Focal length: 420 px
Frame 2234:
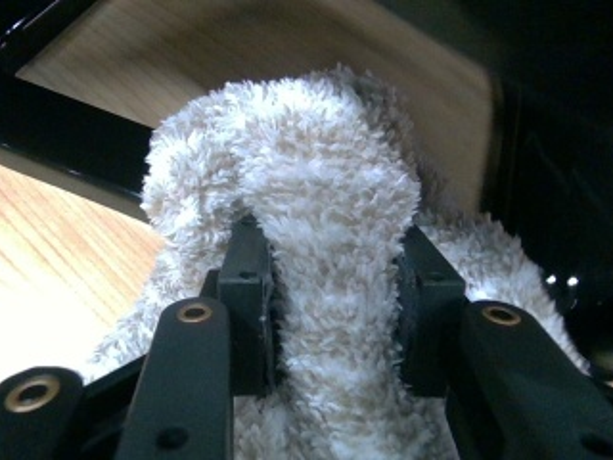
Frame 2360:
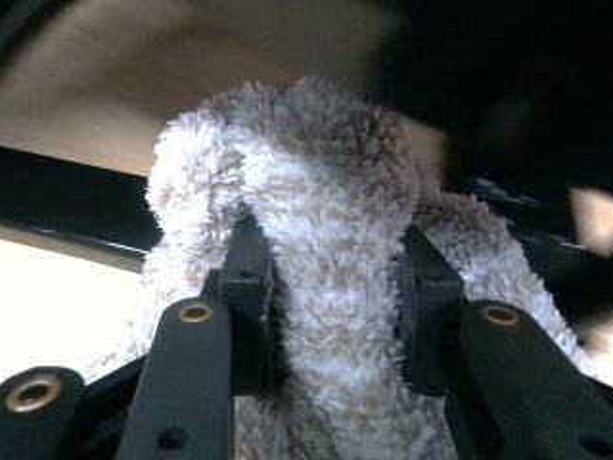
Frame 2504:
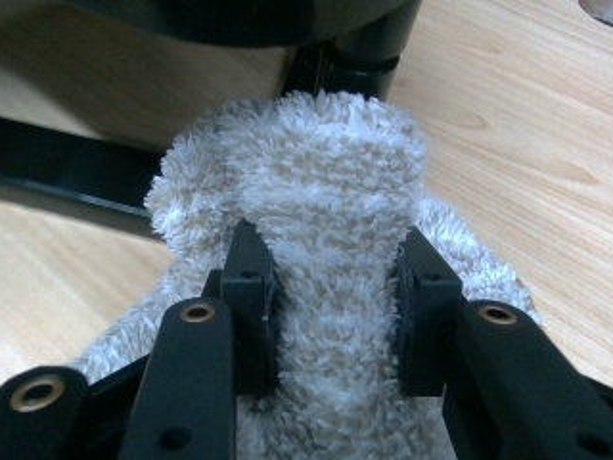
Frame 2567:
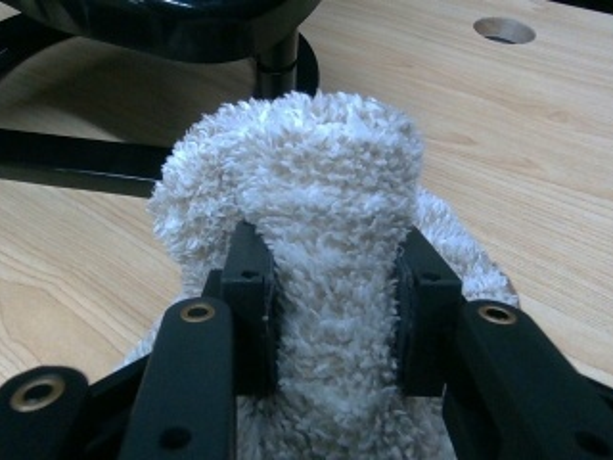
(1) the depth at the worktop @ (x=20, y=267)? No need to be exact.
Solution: 0.19 m
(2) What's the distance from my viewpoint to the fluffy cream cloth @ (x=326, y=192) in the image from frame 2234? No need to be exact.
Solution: 0.09 m
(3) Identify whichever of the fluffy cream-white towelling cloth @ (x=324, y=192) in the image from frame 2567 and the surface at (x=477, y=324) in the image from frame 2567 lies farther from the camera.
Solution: The fluffy cream-white towelling cloth @ (x=324, y=192) in the image from frame 2567
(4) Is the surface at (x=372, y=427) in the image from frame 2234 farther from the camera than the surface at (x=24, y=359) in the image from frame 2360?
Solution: No
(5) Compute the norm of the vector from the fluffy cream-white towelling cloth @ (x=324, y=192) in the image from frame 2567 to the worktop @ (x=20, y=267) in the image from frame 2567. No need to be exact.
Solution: 0.17 m
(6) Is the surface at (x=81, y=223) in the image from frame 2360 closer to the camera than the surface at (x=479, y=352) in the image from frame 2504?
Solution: No
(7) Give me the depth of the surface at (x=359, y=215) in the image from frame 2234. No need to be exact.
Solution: 0.09 m
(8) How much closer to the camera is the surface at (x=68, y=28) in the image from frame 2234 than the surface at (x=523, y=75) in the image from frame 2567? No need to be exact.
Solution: 0.14 m
